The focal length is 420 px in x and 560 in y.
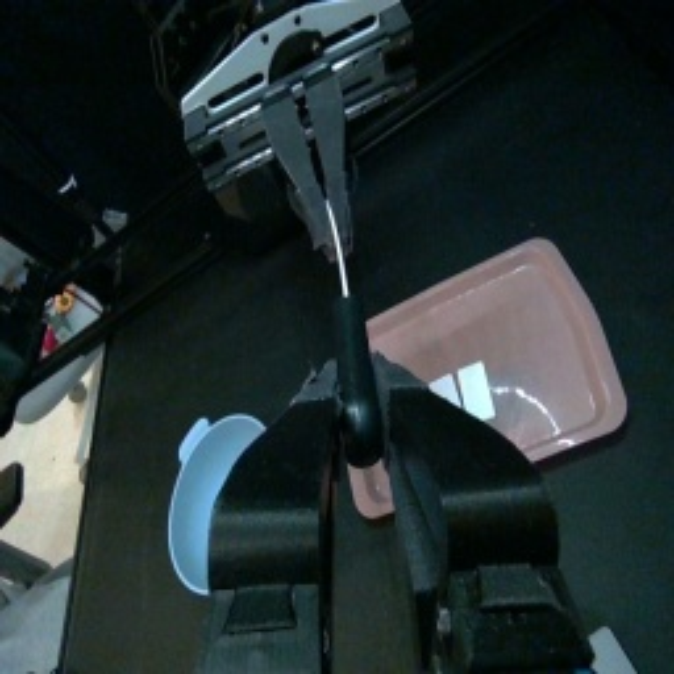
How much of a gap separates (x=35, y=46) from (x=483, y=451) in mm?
695

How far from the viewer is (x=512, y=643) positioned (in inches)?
2.55

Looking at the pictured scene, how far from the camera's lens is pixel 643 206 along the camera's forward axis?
339mm

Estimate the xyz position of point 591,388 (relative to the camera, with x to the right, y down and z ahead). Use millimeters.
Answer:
(181, 28, 295)

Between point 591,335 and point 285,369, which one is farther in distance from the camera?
point 285,369

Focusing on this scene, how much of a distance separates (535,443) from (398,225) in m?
0.232

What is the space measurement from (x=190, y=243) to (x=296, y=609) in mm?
615

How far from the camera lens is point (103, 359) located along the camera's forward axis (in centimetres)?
61.5

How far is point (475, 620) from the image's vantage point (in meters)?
0.067

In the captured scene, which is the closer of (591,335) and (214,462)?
(591,335)

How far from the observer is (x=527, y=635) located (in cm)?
6.6

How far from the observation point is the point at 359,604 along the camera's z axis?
0.316m

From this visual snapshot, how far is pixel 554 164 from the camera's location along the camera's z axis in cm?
39.7

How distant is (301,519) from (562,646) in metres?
0.044

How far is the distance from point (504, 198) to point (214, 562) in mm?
404

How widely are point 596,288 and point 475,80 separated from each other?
0.275m

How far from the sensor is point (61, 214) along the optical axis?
0.695m

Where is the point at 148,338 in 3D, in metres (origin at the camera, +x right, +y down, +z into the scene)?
(-0.270, 0.002, 0.583)

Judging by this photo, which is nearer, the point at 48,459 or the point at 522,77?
the point at 522,77

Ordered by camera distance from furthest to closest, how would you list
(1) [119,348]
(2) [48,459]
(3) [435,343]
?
1. (2) [48,459]
2. (1) [119,348]
3. (3) [435,343]

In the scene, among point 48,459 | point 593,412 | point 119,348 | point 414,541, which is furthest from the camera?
point 48,459

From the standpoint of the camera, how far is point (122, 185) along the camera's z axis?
68.1 centimetres

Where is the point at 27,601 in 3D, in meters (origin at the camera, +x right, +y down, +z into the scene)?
(-0.515, 0.330, 0.678)
